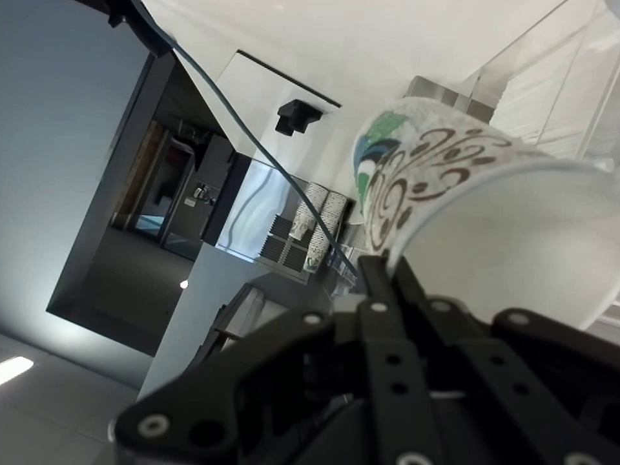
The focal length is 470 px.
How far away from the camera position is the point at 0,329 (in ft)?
12.523

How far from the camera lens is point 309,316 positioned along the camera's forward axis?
0.120 metres

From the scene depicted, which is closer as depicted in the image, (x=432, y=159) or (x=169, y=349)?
(x=432, y=159)

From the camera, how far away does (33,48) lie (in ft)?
11.903

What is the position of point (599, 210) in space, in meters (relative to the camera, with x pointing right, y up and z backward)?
(0.106, 0.008, -0.177)

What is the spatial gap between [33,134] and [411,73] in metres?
3.905

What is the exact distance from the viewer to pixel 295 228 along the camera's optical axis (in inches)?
88.72

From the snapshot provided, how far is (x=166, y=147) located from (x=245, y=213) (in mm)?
5250

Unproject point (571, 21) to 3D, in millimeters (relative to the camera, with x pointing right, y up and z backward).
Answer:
(208, 168, -385)

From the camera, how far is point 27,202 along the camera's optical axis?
12.293 feet

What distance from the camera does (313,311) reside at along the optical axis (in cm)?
11.9

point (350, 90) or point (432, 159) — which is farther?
point (350, 90)

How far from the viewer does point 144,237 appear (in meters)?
6.248

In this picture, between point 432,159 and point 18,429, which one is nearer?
point 432,159

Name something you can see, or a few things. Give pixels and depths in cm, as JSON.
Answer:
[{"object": "patterned paper cup", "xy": [498, 219], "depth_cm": 20.1}]

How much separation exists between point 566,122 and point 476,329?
24.9 cm

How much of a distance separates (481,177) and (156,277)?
5.959 meters

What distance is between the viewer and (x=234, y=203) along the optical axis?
2.301m
